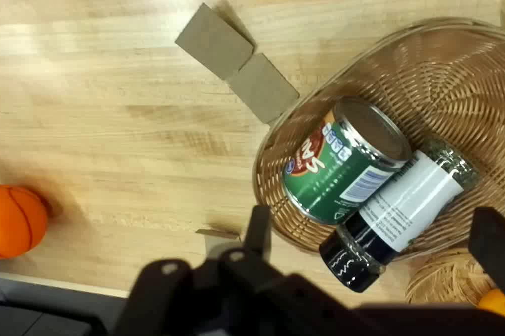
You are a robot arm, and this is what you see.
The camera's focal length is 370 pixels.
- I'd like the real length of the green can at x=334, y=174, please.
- 3.8 inches.
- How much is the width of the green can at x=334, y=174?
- 2.4 inches.
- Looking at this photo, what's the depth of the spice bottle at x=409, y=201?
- 10.1 inches.
